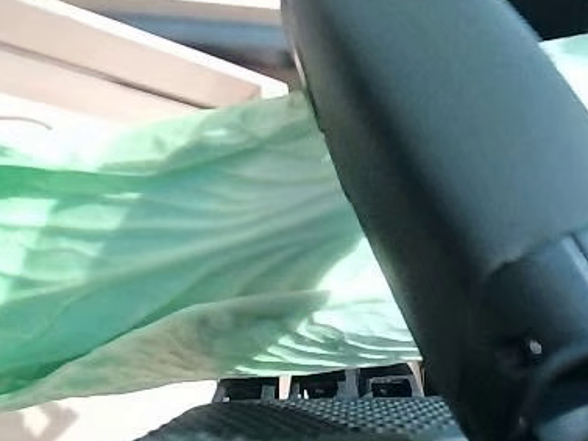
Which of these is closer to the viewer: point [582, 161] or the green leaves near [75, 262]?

point [582, 161]

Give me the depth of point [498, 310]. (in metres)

Maybe 0.052 m.

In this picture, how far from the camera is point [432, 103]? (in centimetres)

It's roughly 6.4 cm from the lens.

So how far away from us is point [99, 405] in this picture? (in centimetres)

39.4 cm, roughly.

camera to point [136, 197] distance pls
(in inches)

Around 4.4 in.

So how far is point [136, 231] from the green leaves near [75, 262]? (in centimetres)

Straight line: 1.5 cm.

